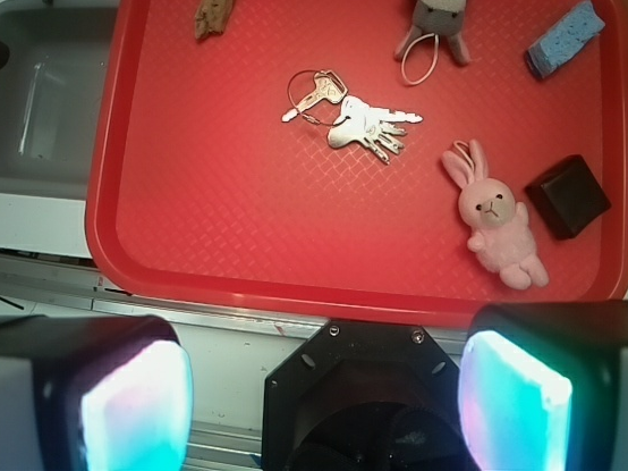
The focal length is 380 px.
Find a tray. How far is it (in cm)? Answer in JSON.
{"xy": [242, 223], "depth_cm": 28.9}
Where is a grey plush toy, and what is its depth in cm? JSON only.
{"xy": [435, 2], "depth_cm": 26.2}
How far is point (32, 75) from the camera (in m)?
0.319
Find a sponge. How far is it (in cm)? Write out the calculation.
Pixel: (566, 39)
Endpoints: (553, 27), (576, 52)
Span in pixels = √((576 − 553)² + (52 − 27)²) = 34 px
Actual span ≈ 2.6 cm
Distance from the camera = focal length × actual span / span in pixels = 380 × 2.6 / 34 = 29.1 cm
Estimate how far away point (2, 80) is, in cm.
31.7
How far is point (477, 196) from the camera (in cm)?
26.0
